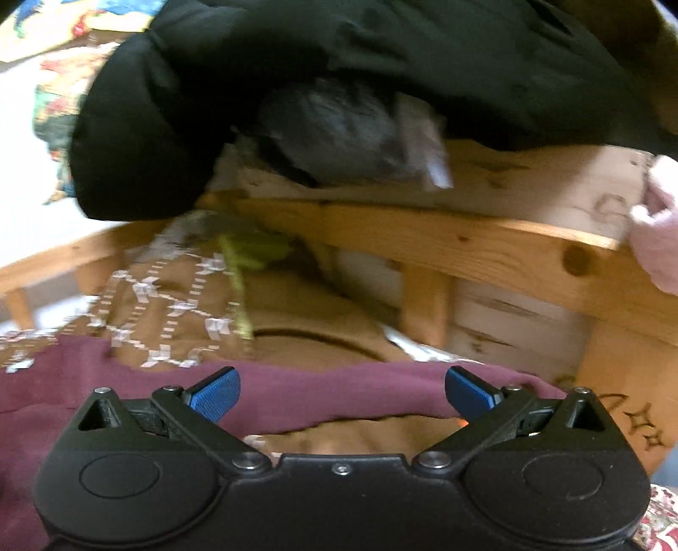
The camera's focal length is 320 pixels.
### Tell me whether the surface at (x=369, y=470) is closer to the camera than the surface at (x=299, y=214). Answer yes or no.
yes

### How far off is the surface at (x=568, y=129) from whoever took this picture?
13 cm.

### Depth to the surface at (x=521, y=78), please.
Roughly 11 cm from the viewpoint.

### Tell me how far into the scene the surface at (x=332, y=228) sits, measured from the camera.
38 cm, roughly.

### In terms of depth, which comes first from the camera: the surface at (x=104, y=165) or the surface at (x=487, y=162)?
It's the surface at (x=487, y=162).

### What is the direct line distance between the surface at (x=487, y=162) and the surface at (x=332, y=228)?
Around 21 cm.

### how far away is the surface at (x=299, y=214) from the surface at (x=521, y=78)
I'd say 35 cm.

